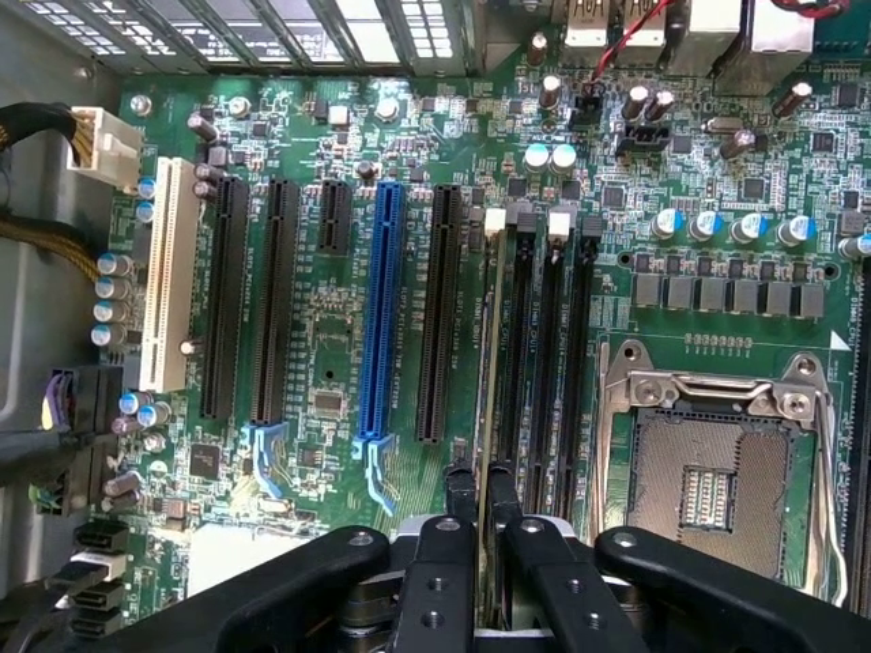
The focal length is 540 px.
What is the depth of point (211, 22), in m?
0.174
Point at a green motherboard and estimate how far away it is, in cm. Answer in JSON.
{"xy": [328, 342], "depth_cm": 20.0}
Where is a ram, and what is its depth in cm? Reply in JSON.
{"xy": [486, 342], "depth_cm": 18.9}
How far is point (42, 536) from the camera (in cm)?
20.1
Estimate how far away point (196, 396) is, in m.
0.206
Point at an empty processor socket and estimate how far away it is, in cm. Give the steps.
Pixel: (715, 464)
Edge pixels: (631, 481), (784, 499)
Size in the image = √((784 - 631)² + (499 - 481)²) = 154 px
Real size ≈ 5.0 cm
Depth = focal length × real size / size in the image = 540 × 5.0 / 154 = 17.5 cm
